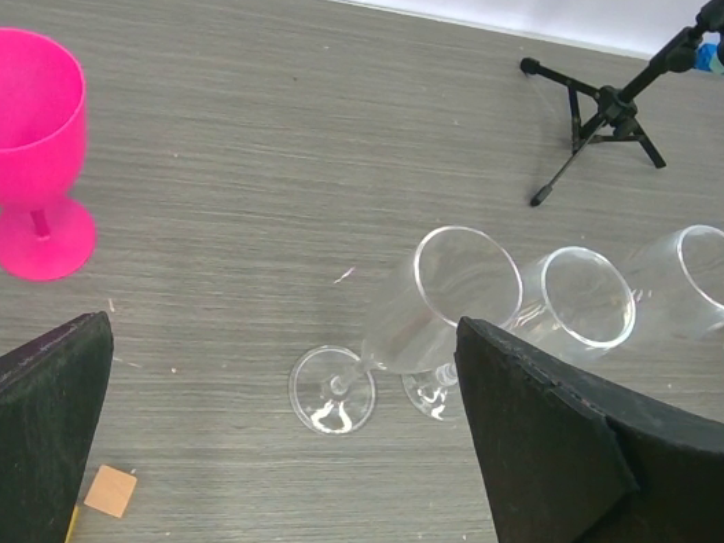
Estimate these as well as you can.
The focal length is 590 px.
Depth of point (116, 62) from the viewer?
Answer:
About 51.0 cm.
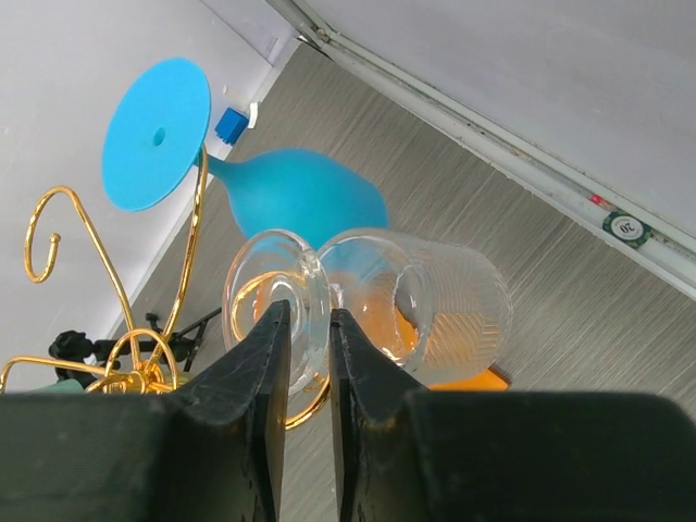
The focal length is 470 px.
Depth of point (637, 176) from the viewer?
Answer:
About 38.5 cm.
